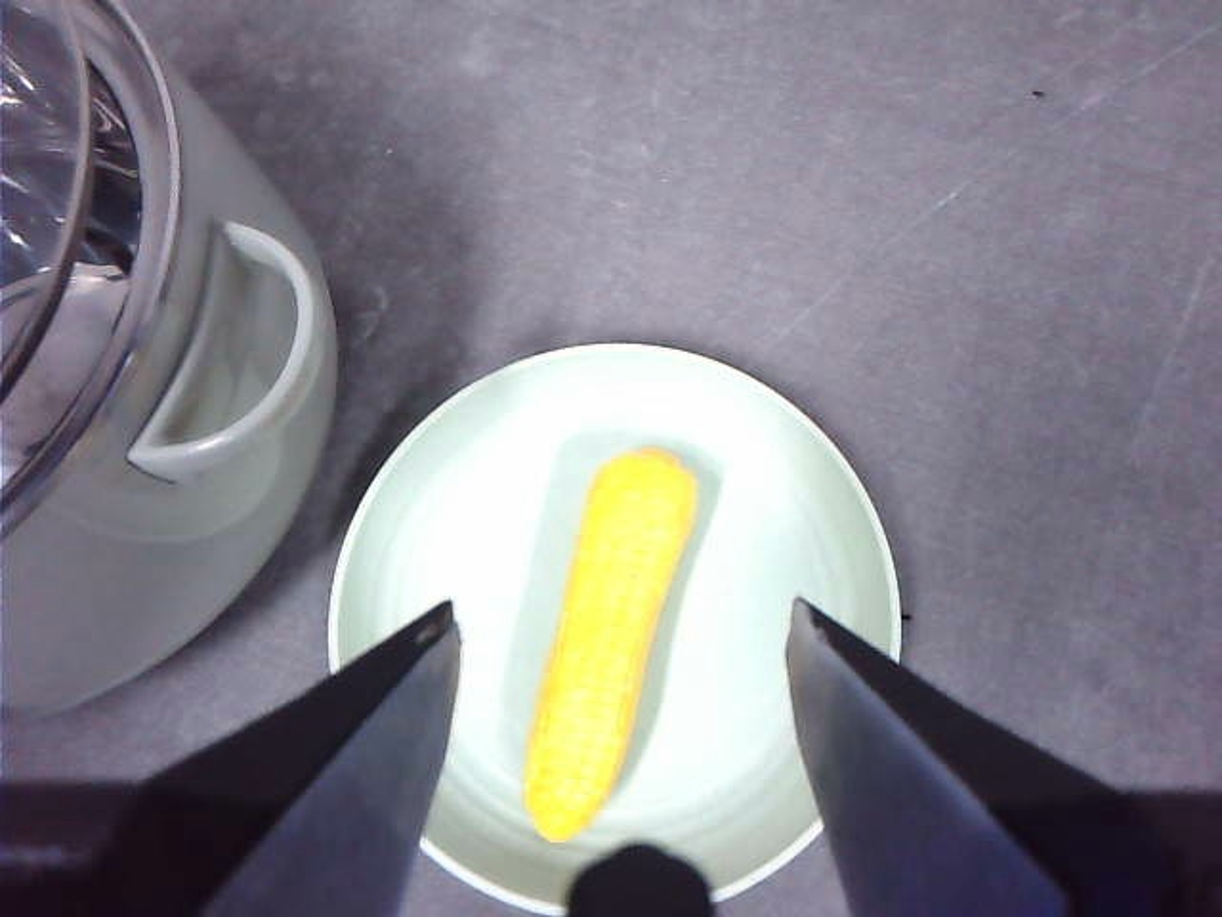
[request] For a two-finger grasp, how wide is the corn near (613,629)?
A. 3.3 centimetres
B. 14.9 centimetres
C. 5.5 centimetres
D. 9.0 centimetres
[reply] A. 3.3 centimetres
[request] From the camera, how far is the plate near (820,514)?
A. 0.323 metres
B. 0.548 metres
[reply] A. 0.323 metres
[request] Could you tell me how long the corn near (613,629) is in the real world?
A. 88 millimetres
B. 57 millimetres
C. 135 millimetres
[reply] C. 135 millimetres
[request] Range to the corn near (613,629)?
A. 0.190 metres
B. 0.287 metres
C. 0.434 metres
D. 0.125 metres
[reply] B. 0.287 metres
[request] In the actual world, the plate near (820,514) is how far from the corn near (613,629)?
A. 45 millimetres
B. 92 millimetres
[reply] B. 92 millimetres
